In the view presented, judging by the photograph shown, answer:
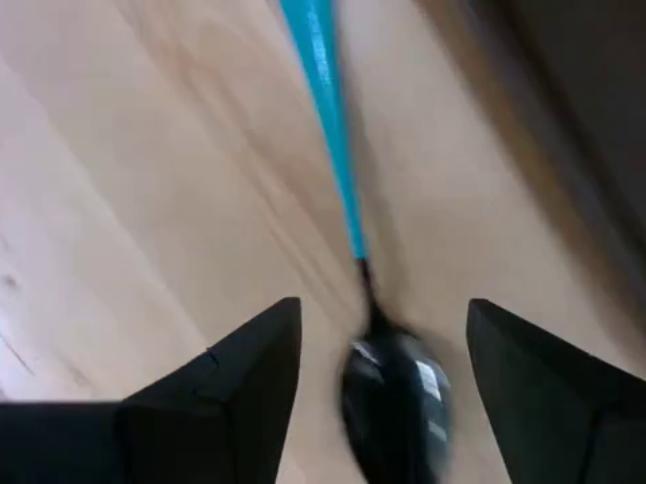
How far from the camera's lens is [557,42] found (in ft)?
0.458

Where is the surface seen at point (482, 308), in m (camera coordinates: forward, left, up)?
(0.098, -0.037, -0.015)

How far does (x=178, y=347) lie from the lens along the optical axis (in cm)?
17.8

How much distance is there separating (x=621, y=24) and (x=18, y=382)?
0.265 m

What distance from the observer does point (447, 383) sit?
0.164 metres

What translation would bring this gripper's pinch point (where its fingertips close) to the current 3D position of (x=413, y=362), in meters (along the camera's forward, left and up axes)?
(0.047, -0.016, -0.024)

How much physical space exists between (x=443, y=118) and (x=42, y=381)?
0.629ft

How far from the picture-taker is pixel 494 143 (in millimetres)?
150

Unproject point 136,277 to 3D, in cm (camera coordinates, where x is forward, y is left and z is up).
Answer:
(17.4, 7.2, -1.4)

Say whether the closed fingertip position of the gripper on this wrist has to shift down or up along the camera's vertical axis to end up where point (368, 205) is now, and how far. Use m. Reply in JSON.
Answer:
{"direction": "up", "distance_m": 0.033}

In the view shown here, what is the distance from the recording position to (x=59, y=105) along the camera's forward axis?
0.165 m

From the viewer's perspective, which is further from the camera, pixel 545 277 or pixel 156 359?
pixel 156 359

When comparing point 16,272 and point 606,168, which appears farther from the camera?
point 16,272

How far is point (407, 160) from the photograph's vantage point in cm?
15.4

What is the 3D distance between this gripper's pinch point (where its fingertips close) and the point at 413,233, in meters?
0.058

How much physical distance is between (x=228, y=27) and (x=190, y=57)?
1.7cm

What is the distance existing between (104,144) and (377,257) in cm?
10.9

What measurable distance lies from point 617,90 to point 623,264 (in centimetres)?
6.1

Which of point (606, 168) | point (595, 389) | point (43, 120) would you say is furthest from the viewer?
point (43, 120)

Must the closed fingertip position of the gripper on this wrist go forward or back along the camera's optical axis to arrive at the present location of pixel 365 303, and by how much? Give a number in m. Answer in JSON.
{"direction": "forward", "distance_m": 0.058}

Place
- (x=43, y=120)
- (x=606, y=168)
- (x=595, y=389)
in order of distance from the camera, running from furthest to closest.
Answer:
(x=43, y=120), (x=606, y=168), (x=595, y=389)

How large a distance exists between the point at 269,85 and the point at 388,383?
114mm

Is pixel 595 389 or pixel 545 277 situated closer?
pixel 595 389

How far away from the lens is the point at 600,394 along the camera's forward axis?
0.059m

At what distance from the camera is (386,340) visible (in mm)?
161

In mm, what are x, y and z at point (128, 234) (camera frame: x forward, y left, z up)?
(171, 74, 3)

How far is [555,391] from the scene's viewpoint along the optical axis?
0.068m
